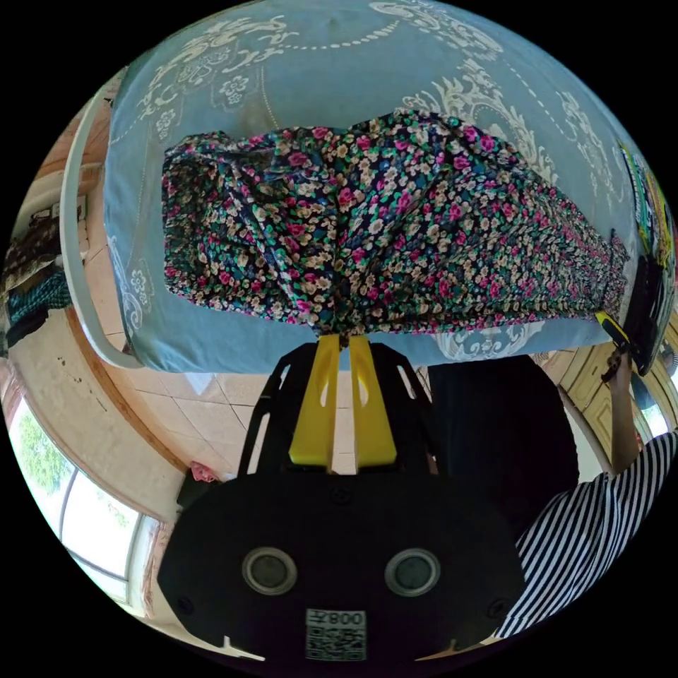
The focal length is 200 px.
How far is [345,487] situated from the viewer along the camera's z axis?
0.05 meters

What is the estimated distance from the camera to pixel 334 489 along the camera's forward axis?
0.05 metres

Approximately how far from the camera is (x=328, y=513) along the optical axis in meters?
0.04

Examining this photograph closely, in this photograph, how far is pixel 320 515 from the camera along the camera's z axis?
4.2 centimetres

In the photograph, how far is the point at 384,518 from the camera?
4.1 centimetres

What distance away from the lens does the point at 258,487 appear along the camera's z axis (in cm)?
4.8

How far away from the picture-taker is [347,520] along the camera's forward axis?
41 millimetres

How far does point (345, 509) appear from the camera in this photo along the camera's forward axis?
0.04 meters

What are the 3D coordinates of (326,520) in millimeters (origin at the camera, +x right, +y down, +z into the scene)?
(-5, 46, 41)

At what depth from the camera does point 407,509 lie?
42 mm
